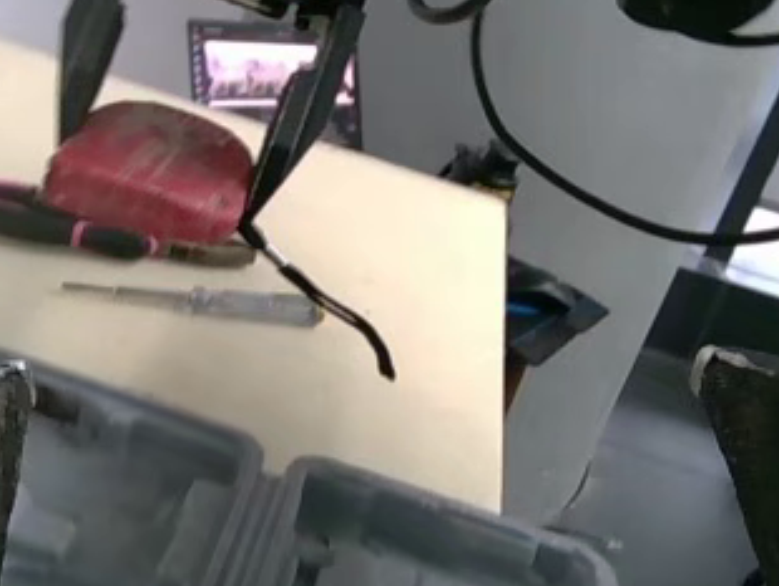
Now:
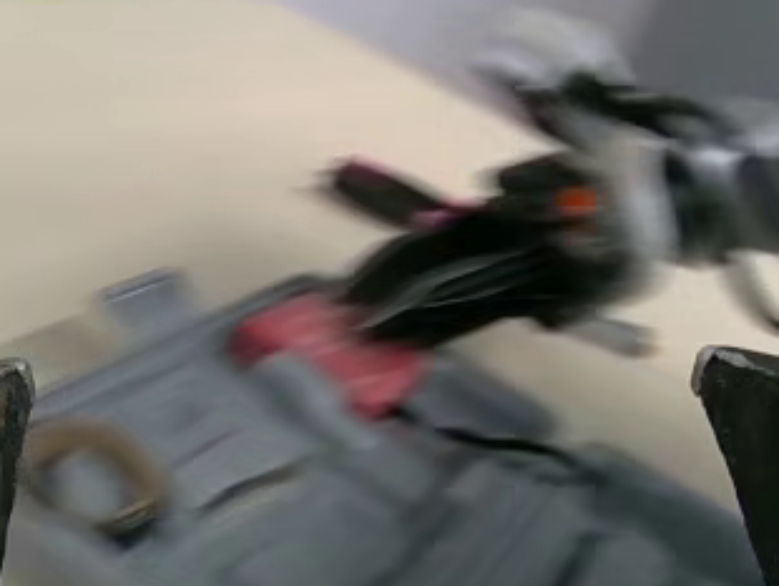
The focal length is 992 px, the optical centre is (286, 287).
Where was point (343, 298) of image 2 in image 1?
out of view
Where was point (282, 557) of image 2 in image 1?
out of view
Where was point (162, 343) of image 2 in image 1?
out of view
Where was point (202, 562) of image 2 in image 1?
out of view
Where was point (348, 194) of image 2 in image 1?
out of view
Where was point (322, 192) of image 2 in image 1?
out of view
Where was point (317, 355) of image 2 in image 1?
out of view
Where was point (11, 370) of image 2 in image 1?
on the gripper
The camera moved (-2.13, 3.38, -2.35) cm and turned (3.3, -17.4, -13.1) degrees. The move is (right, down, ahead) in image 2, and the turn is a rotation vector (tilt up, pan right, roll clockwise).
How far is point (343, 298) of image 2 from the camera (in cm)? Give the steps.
Same point in image 1: out of view, so can't triangulate
Depth: about 38.1 cm
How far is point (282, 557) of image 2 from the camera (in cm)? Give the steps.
Same point in image 1: out of view, so can't triangulate
Depth: about 26.1 cm
